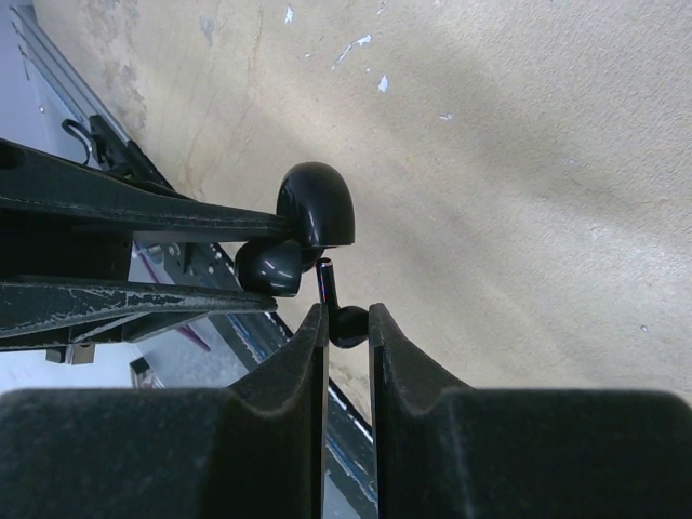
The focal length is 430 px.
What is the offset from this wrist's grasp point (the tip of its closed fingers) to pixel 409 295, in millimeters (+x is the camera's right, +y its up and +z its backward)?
(34, -2, -98)

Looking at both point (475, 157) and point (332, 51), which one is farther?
point (332, 51)

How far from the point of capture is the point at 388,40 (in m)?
0.189

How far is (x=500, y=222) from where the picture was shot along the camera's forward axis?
0.615 ft

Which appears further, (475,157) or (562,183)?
(475,157)

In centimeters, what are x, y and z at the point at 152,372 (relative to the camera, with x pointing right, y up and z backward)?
(-37.7, -20.2, -79.4)

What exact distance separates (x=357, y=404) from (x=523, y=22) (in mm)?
282

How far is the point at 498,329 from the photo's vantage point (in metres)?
0.212

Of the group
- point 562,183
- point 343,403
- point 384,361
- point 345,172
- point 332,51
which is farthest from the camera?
point 343,403

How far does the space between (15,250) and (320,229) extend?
0.090 m

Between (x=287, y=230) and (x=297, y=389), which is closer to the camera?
(x=297, y=389)

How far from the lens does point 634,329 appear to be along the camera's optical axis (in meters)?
0.166

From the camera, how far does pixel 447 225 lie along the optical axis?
0.683ft

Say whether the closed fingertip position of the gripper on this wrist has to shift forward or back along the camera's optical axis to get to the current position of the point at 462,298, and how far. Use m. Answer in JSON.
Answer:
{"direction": "forward", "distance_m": 0.071}

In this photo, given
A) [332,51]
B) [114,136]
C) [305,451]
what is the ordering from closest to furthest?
[305,451] → [332,51] → [114,136]

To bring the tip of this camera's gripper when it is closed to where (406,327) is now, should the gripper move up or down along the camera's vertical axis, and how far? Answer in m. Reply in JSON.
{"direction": "down", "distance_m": 0.022}

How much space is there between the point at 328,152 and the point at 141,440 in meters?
0.228

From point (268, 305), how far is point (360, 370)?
194 mm

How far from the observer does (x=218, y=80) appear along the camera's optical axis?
0.291 metres

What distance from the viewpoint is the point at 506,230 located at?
187 mm

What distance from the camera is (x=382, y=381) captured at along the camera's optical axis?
82mm

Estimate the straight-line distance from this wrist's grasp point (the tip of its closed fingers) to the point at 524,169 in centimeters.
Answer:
9.1

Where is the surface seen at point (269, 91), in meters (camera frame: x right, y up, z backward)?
(-0.051, 0.107, -0.259)

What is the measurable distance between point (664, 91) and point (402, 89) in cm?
10.1

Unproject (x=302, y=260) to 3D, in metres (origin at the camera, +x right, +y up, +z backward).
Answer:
(-0.017, 0.002, -0.139)

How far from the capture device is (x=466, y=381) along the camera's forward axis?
0.242 metres

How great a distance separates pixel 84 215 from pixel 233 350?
36.5 centimetres
